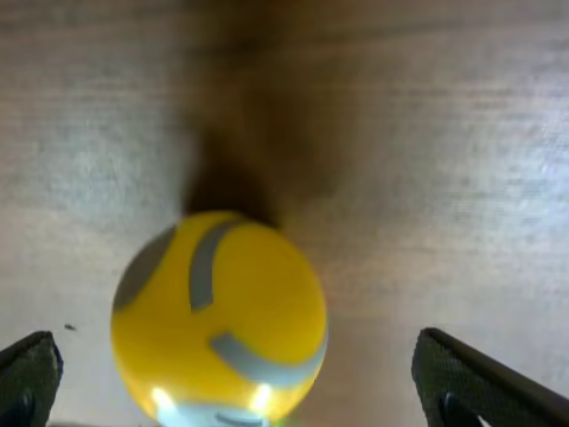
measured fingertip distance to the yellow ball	0.7 inches
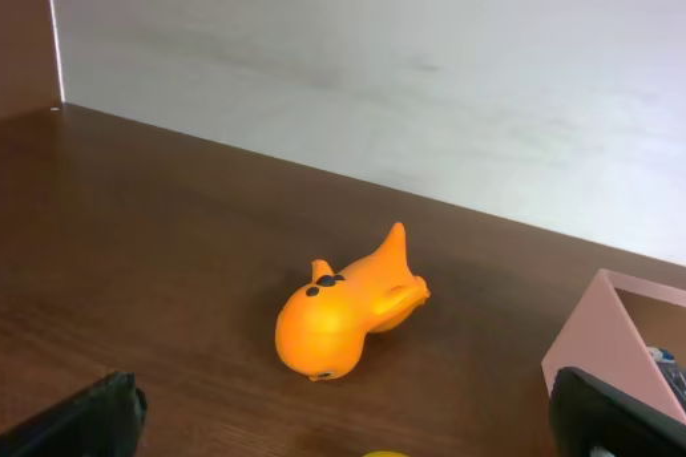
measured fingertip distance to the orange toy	8.0 inches
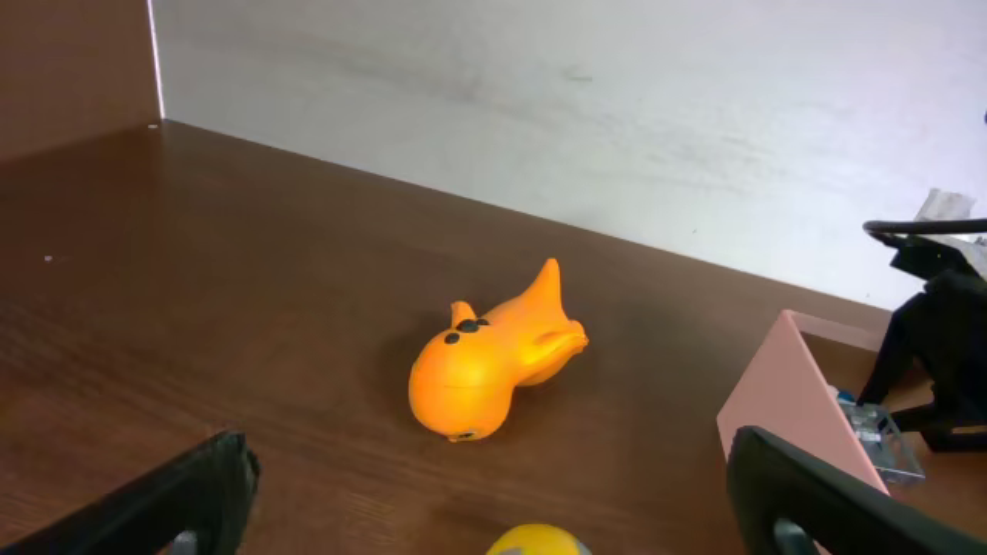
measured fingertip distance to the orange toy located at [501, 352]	8.0 inches
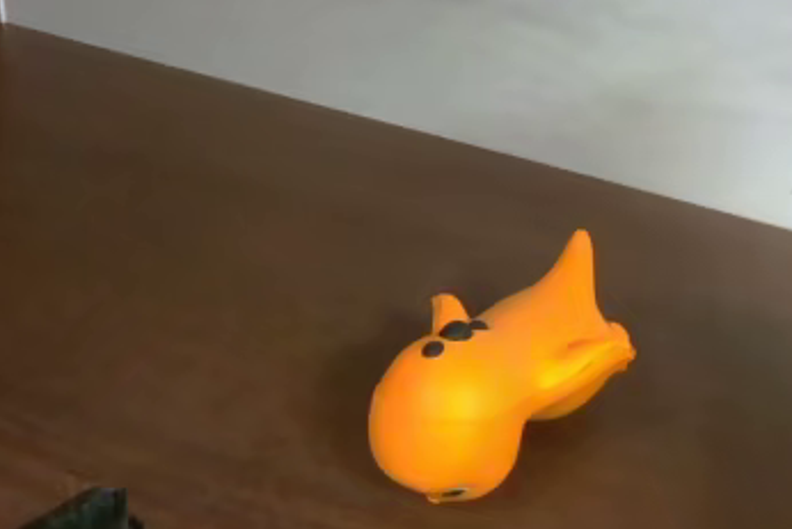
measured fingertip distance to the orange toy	8.1 inches
